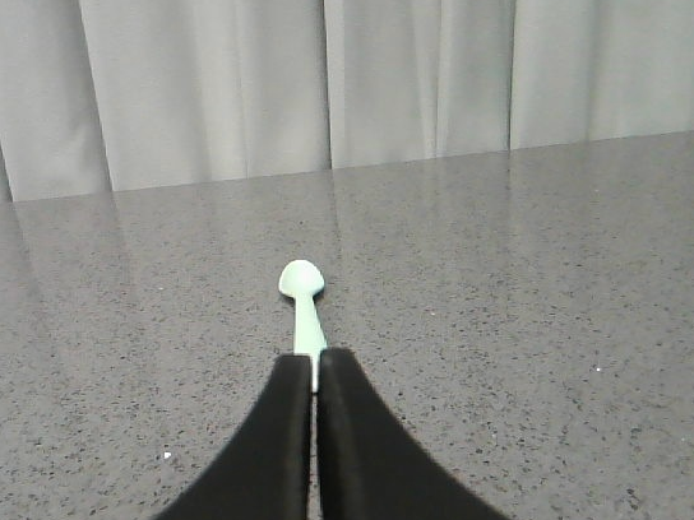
Tell me the distance from the viewpoint to the spoon at (301,284). In inches, please. Number only.
17.7

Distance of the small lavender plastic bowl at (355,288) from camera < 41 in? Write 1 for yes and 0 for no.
no small lavender plastic bowl in this image

